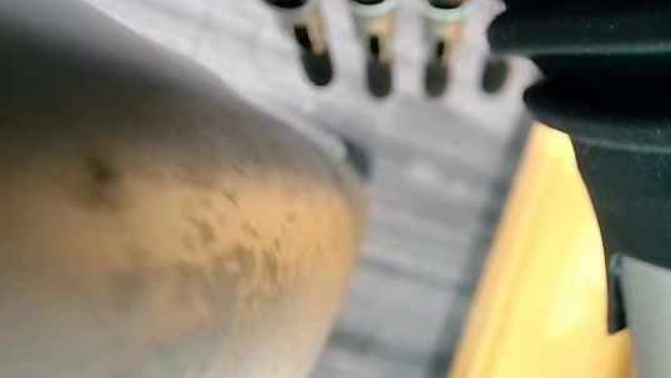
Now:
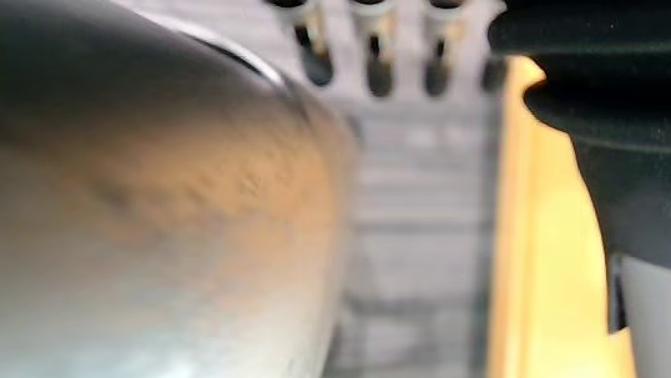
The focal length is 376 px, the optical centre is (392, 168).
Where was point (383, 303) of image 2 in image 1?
[345, 334]
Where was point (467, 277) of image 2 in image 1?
[431, 332]
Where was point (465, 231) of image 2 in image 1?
[443, 287]
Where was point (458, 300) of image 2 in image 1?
[417, 351]
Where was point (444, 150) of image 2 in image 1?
[445, 205]
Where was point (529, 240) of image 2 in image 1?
[501, 318]
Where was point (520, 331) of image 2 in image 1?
out of view
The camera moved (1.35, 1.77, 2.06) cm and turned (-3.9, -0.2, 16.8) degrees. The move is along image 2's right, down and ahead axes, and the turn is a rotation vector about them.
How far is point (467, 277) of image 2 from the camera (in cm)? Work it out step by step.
Same point in image 1: (431, 332)
Lens distortion: small
With the camera's turn undone = (431, 332) rotated by (3.9, 0.2, -16.8) degrees = (472, 285)
Shift in y = 285 − 277 = 8 px, too small to triangulate
Depth ≈ 57.7 cm
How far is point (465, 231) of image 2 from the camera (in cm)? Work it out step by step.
Same point in image 1: (443, 287)
Lens distortion: small
With the camera's turn undone = (443, 287) rotated by (3.9, 0.2, -16.8) degrees = (471, 240)
Shift in y = 240 − 231 = 9 px, too small to triangulate
Depth ≈ 57.1 cm
